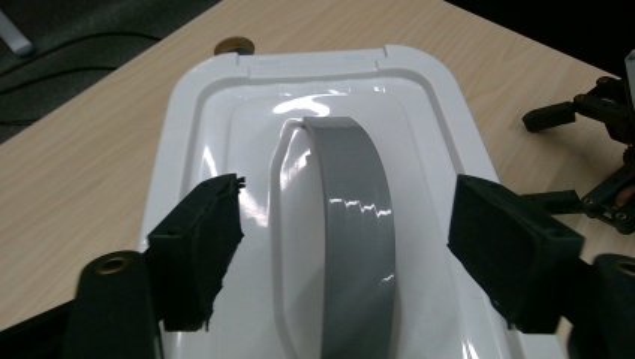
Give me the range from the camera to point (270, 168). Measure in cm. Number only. 17.5
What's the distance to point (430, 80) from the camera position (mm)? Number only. 196
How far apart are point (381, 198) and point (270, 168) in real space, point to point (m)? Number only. 0.076
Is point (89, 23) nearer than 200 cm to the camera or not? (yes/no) Yes.
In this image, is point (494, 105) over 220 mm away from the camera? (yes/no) Yes.
